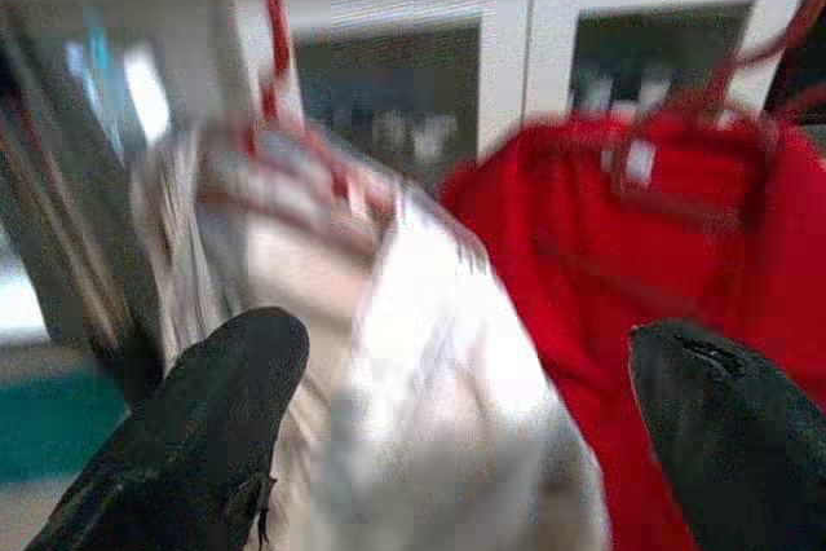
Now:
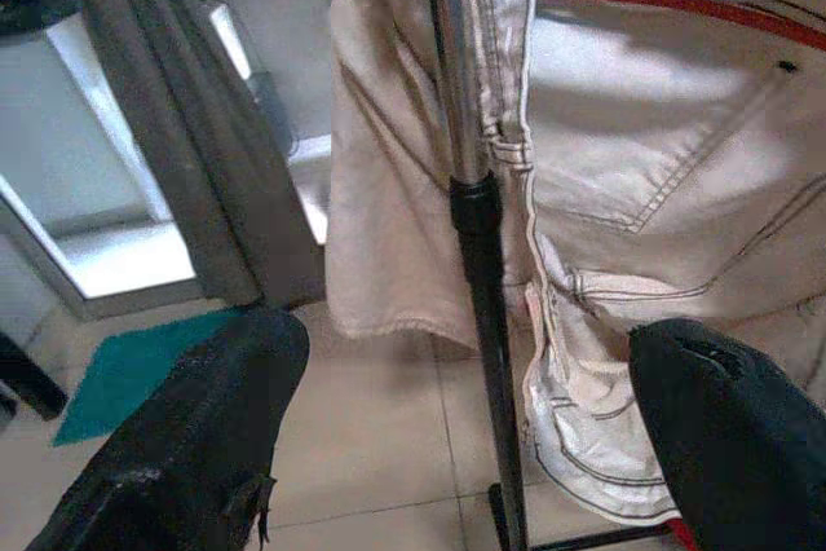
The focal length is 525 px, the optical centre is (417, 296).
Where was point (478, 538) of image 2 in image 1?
out of view
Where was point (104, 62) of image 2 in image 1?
out of view
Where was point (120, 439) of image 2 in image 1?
on the gripper
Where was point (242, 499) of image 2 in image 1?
on the gripper
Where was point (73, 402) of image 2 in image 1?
out of view
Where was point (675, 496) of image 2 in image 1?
on the gripper
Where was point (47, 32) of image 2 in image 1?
out of view
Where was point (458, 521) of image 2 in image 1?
out of view
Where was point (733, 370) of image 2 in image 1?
on the gripper
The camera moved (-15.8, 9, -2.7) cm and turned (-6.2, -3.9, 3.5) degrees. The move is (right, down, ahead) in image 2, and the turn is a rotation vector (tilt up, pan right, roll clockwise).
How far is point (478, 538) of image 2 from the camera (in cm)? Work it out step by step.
In image 1: out of view, so can't triangulate
Estimated depth: about 83.6 cm
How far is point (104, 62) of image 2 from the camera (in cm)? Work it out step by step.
In image 1: out of view, so can't triangulate
Estimated depth: about 85.1 cm
